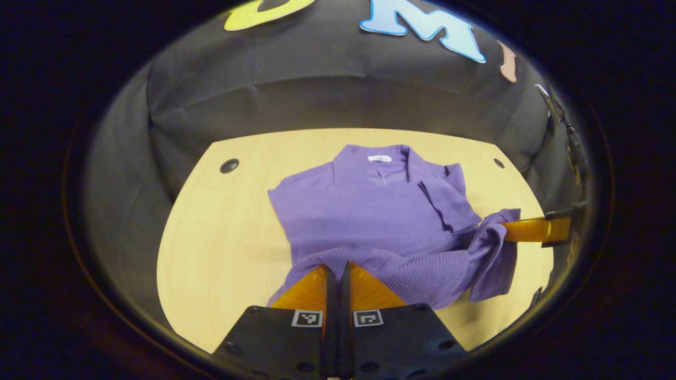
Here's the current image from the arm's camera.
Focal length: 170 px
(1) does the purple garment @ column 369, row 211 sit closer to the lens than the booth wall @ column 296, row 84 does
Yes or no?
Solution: Yes
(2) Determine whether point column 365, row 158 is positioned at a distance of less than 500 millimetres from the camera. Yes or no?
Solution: Yes
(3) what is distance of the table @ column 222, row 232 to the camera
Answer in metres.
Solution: 0.255 metres
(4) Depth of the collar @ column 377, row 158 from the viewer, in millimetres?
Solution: 382 millimetres
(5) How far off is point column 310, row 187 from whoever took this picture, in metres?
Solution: 0.313 metres
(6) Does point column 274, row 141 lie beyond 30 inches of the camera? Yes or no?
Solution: No
